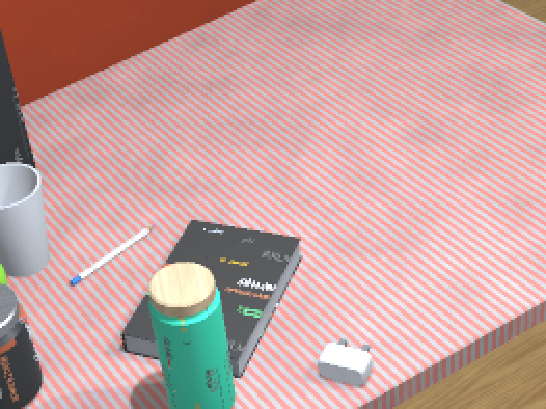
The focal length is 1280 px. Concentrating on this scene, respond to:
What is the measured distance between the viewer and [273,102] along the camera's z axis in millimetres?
1552

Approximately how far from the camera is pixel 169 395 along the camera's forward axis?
1.16m

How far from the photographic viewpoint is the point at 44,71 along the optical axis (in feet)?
5.39

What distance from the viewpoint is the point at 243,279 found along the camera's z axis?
127.4 cm

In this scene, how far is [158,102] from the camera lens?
5.172 feet

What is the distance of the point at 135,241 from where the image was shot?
1368 millimetres

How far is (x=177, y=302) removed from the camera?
42.35 inches

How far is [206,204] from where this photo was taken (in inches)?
55.60
